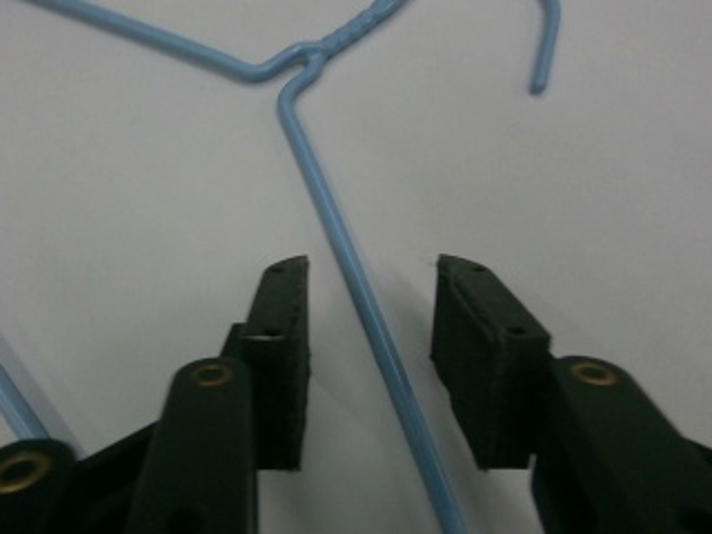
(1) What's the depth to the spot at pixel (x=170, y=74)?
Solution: 14.1 centimeters.
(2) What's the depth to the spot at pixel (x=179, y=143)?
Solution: 13.2 centimeters.
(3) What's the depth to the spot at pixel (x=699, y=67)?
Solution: 15.5 centimeters.
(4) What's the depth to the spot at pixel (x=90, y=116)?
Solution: 13.3 centimeters.
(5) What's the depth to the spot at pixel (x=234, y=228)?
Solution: 12.3 centimeters.
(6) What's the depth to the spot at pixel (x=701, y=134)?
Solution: 14.5 centimeters.
